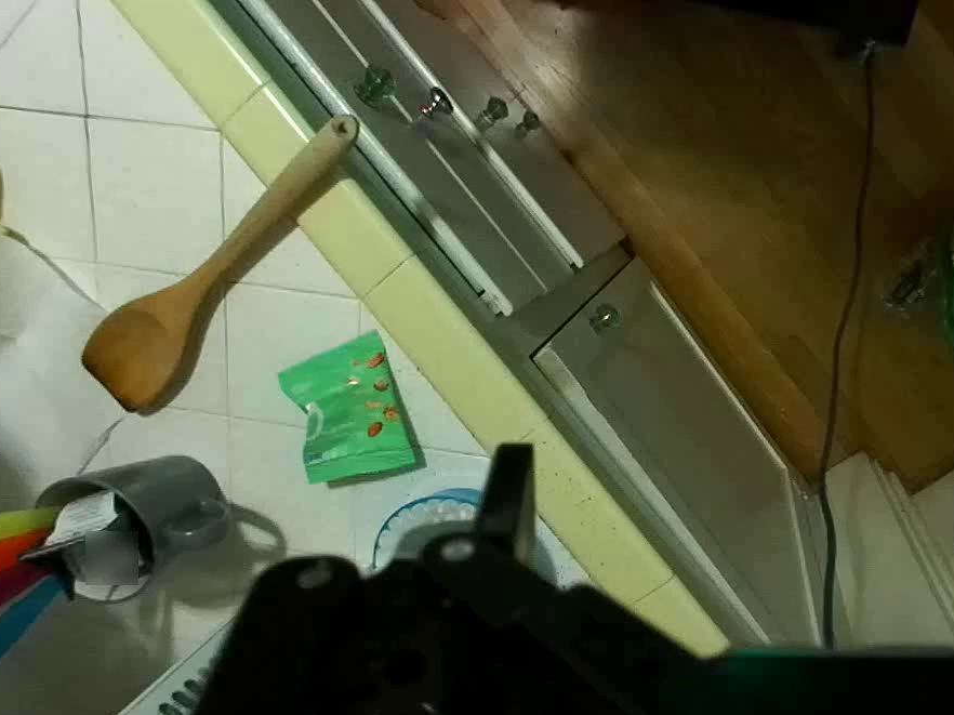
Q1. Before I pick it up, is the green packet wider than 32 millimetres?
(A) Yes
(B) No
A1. A

